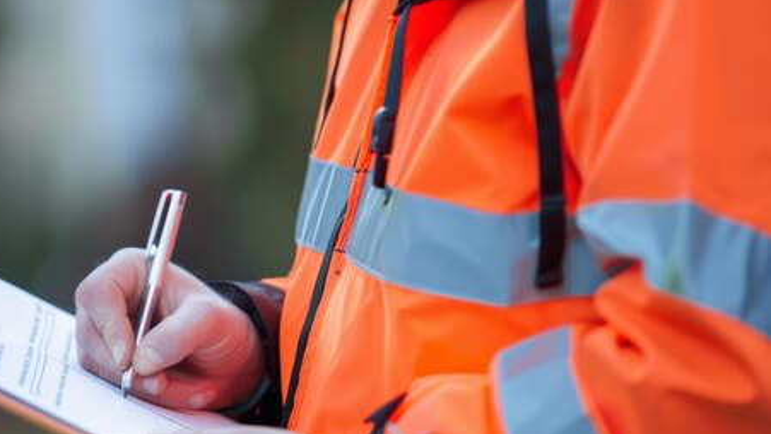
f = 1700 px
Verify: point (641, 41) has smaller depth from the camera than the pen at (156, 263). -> yes
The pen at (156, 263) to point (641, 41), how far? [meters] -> About 0.419m apart.
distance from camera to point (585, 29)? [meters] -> I'd say 0.924m.
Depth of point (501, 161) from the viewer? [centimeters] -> 95.4cm, roughly.
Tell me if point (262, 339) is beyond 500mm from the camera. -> yes
